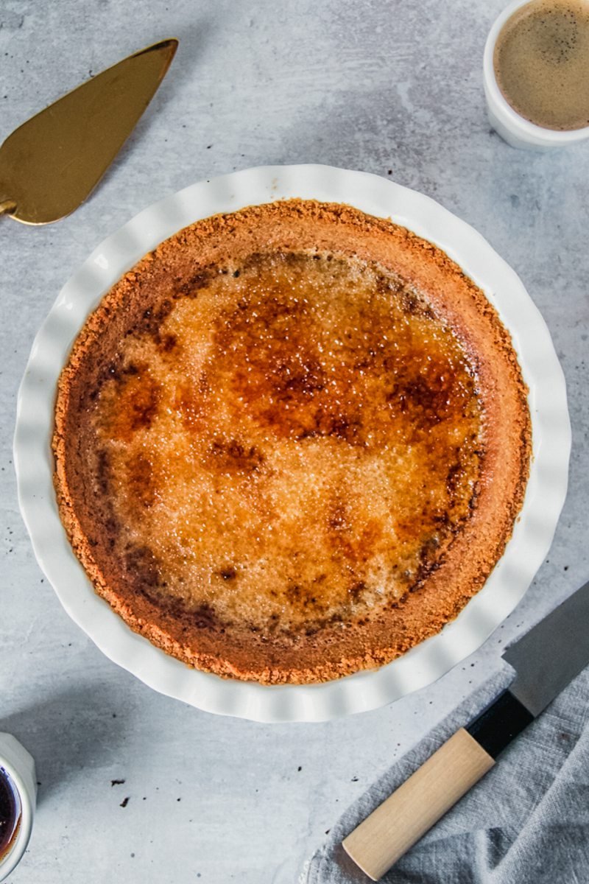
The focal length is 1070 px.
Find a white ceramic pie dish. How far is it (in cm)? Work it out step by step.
Location: (478, 607)
Opposite edges: (27, 527), (557, 359)
Apparent span = sqrt((557 - 27)**2 + (527 - 359)**2) = 556 px
Physical span ~ 27.4 cm
Distance = focal length * physical span / apparent span = 1070 * 27.4 / 556 = 52.7 cm
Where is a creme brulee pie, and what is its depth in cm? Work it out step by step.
Location: (290, 443)
Opposite edges: (145, 635), (438, 249)
Apparent span = sqrt((438 - 145)**2 + (635 - 249)**2) = 485 px
Physical span ~ 24.8 cm
Distance = focal length * physical span / apparent span = 1070 * 24.8 / 485 = 54.7 cm
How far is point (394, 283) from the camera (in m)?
0.553
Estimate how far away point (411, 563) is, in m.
0.558
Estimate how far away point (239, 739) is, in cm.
59.3
